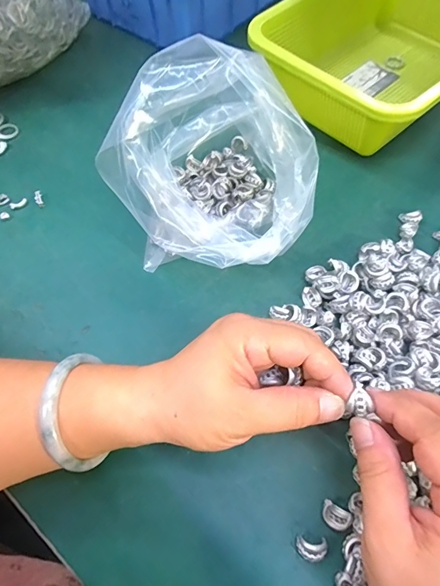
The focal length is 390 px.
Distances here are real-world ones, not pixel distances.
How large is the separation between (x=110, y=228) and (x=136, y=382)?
195 millimetres

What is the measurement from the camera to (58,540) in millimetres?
245

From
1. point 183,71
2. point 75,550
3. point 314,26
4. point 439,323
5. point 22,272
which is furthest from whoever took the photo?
point 314,26

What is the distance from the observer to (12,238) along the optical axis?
0.36 metres

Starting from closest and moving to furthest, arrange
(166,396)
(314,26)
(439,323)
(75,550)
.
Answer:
(166,396) < (75,550) < (439,323) < (314,26)

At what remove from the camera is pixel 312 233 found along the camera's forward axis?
1.181 feet

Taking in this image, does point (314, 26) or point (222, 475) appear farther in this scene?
point (314, 26)

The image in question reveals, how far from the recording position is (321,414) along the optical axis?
201mm

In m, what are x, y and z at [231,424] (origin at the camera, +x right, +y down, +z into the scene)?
(0.006, 0.065, 0.194)

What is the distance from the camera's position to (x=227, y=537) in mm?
247

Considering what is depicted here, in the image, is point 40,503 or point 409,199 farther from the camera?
point 409,199

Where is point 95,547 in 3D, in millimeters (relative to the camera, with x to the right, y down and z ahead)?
(-78, 159, 245)

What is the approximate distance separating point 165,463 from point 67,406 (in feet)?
0.28

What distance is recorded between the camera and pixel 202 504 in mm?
256

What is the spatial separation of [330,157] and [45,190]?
0.29 m

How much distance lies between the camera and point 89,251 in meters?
0.35

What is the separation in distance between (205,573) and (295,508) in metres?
0.07

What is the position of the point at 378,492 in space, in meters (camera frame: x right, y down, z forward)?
(0.075, 0.094, 0.184)

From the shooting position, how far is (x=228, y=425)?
7.66 inches

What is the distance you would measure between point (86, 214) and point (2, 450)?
22.3 cm

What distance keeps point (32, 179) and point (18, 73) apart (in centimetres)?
15.1

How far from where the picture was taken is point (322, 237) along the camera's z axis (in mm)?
358

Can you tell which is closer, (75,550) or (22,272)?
(75,550)
